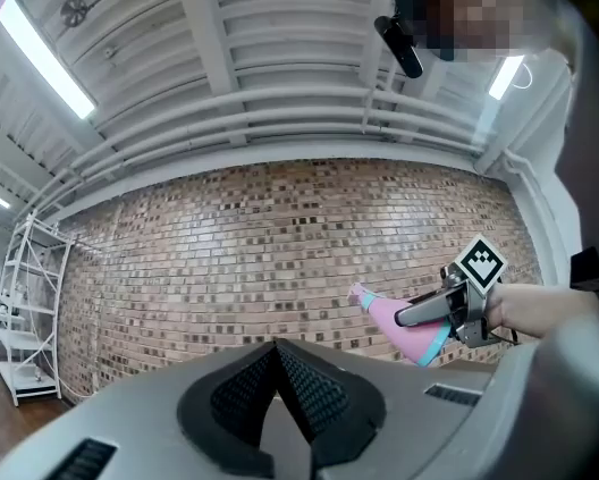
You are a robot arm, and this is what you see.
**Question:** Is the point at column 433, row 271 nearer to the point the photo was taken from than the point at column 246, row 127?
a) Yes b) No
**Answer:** a)

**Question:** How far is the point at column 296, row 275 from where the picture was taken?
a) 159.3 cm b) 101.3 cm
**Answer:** b)

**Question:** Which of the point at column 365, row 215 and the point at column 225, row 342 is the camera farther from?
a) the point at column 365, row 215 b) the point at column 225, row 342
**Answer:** a)

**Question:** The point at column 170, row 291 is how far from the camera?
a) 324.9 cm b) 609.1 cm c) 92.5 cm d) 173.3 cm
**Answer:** c)

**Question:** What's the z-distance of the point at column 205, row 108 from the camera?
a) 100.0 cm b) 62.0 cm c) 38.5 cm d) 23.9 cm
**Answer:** a)

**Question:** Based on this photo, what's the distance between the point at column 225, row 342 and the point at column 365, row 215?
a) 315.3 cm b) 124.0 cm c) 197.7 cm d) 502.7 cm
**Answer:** b)

